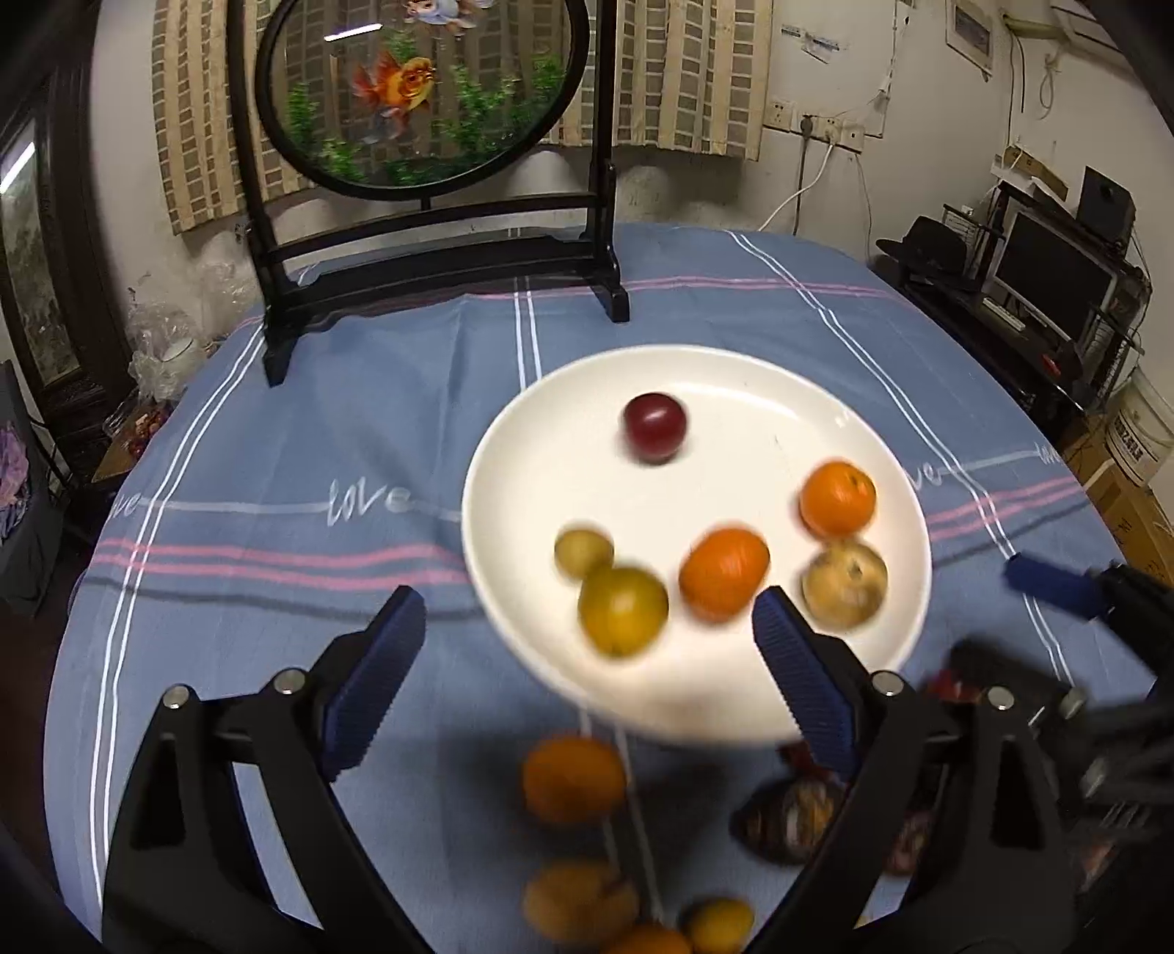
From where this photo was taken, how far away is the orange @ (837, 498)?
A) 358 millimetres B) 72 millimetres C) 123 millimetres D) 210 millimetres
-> D
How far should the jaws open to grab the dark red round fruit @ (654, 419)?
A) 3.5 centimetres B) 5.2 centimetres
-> A
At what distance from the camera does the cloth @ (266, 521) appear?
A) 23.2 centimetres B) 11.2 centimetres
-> A
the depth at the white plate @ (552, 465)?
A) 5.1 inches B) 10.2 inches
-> B
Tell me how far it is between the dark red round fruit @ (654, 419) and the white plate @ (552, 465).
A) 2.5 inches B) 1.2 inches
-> A
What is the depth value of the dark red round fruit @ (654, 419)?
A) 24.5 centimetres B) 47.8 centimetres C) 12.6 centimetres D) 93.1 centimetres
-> A
